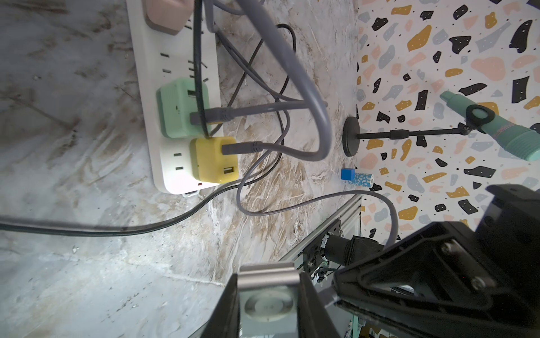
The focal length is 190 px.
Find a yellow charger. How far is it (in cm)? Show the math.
Pixel: (214, 166)
Edge pixels: (212, 137), (216, 182)
Size in pixels = sqrt((216 - 212)^2 + (182 - 137)^2) = 45 px
Physical size ≈ 3.8 cm
Depth = focal length * physical size / size in pixels = 190 * 3.8 / 45 = 16.0 cm
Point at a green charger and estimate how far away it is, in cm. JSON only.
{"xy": [177, 102], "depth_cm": 14.5}
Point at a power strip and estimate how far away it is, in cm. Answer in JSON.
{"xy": [164, 52], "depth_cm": 17.0}
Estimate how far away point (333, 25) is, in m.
0.47
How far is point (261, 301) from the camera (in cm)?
7.3
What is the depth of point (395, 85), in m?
0.61
